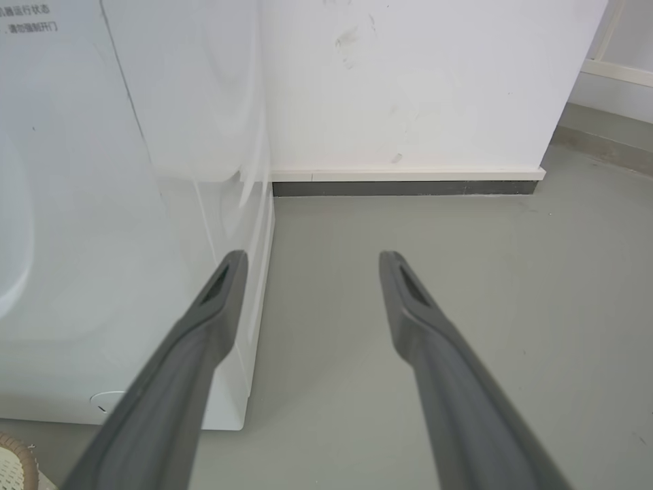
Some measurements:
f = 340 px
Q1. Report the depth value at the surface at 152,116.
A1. 179 millimetres

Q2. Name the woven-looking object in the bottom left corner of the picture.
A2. Part of a cream basket

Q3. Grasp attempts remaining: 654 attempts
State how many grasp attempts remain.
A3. 654 attempts

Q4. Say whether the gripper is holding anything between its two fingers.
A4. No, there is nothing between the gripper's fingers.

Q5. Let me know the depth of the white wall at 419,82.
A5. 727 millimetres

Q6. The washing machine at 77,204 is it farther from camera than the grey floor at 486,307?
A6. no

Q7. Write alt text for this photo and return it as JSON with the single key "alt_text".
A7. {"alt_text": "Two grey gripper fingers reach over a plain grey floor, with a glossy white appliance on the left and a white wall behind."}

